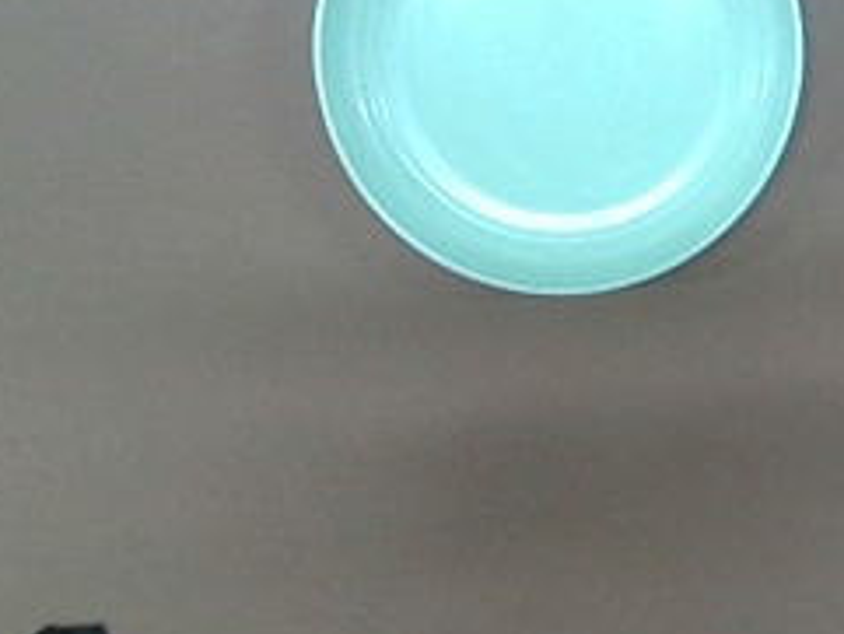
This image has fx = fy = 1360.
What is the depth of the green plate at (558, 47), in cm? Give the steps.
True size ≈ 19.8 cm
Opposite edges: (313, 50), (803, 50)
Size in pixels = 803 - 313 = 490 px
Depth = focal length × true size / size in pixels = 1360 × 19.8 / 490 = 55.0 cm
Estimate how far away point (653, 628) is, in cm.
60.1
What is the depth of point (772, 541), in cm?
59.5
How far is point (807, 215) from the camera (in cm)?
57.8
